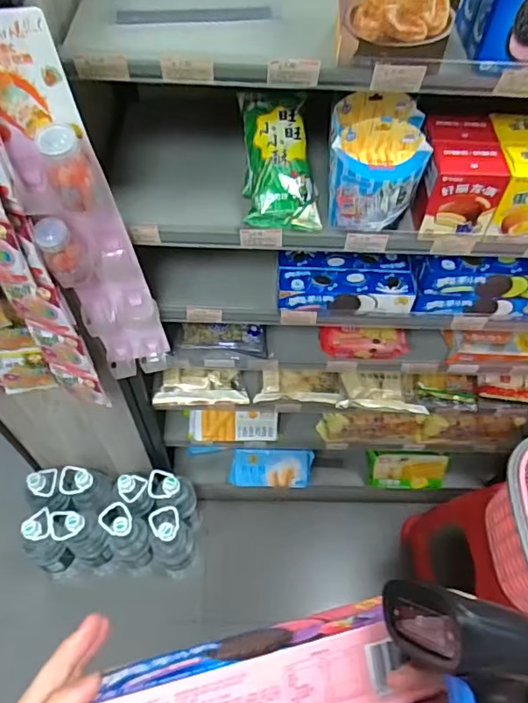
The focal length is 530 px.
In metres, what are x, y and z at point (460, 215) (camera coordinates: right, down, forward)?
(0.251, -0.174, 0.679)

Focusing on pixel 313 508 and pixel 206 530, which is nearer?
pixel 206 530

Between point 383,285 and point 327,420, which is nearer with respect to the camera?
point 383,285

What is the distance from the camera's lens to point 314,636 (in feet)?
1.029

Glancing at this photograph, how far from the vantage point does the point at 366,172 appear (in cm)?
64.1

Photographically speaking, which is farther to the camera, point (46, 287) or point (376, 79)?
point (46, 287)

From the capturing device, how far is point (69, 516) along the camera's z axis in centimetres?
120.6

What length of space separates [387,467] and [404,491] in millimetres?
99

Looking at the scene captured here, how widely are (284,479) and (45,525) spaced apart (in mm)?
594

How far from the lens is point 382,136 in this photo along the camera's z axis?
0.650 metres

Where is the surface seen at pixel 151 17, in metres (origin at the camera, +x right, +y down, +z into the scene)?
(-0.130, -0.389, 0.621)

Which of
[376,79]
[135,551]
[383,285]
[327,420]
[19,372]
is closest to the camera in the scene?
[376,79]

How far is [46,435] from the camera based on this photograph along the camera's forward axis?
3.959 ft

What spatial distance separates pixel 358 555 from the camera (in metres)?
1.728

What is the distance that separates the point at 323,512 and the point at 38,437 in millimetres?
927

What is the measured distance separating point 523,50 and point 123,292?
0.570 meters

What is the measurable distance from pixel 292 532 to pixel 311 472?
34.3 centimetres

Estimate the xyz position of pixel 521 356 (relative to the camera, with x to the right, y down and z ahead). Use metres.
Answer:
(0.474, 0.009, 0.975)

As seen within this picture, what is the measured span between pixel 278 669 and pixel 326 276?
2.005 ft

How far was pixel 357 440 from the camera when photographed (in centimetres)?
126.4

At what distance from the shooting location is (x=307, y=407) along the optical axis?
1.126 metres

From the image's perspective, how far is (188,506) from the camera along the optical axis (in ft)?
4.524

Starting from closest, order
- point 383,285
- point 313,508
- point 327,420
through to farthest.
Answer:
point 383,285 → point 327,420 → point 313,508
